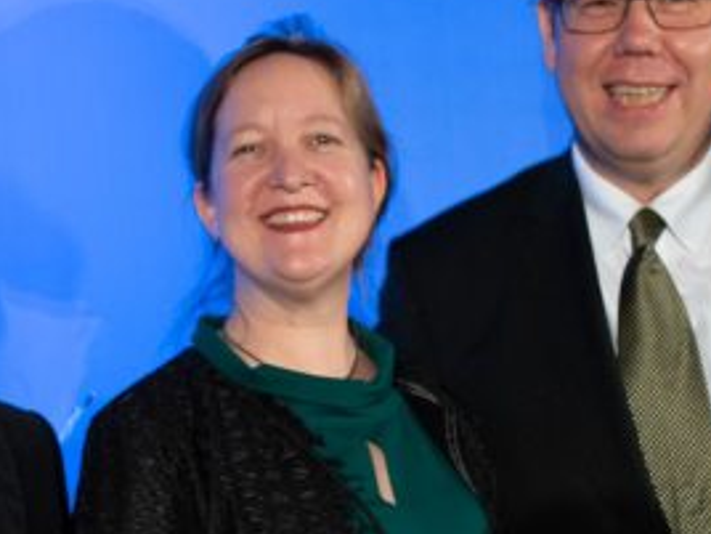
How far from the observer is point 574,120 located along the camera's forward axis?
3020 mm

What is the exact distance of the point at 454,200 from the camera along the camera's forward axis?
3648mm

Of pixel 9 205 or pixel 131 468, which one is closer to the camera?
pixel 131 468

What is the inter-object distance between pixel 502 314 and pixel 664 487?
378mm

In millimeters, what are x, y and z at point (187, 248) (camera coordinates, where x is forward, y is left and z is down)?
(3438, 312, -34)

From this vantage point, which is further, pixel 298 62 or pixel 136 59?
pixel 136 59

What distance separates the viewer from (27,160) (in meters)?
3.32

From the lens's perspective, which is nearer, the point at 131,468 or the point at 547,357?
the point at 131,468

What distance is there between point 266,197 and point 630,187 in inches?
27.9

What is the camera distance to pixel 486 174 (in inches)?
145

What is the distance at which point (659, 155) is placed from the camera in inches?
114

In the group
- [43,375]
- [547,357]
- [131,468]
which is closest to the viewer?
[131,468]

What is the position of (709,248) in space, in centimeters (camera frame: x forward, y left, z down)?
(294, -57, -3)

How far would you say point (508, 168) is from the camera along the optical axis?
3.71 m

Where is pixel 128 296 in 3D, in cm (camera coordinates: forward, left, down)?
(341, 42, 5)

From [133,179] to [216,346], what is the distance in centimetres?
91

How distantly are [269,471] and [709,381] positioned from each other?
79cm

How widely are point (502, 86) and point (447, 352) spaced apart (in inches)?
36.6

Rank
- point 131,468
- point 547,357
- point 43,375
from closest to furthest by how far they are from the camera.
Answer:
point 131,468
point 547,357
point 43,375

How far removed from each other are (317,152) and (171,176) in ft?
2.88

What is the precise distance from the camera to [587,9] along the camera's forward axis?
298 centimetres

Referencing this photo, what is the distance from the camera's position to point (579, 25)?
2.98 meters

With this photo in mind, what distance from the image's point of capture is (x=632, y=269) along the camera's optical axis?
2.86m
